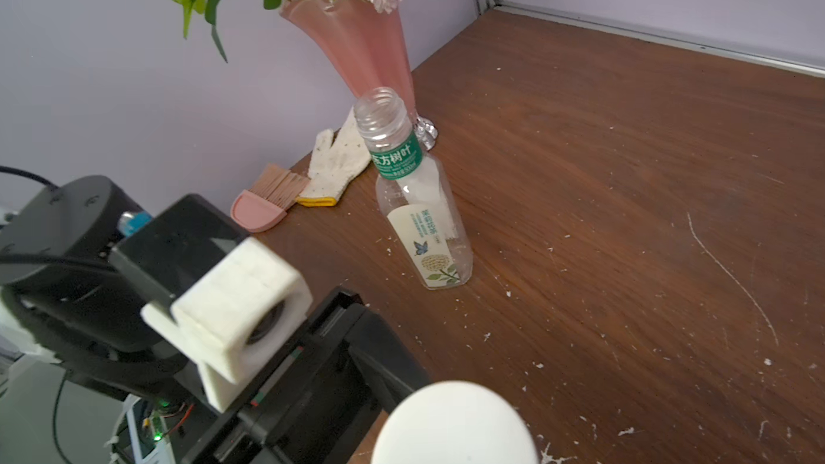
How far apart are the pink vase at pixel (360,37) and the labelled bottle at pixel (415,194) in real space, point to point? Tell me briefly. Best guess: 205 millimetres.
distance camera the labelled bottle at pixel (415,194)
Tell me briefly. Its depth is about 343 millimetres.
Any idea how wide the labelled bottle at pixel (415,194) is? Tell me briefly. About 66 millimetres, judging by the image.
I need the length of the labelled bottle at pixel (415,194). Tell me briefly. Roughly 198 millimetres.
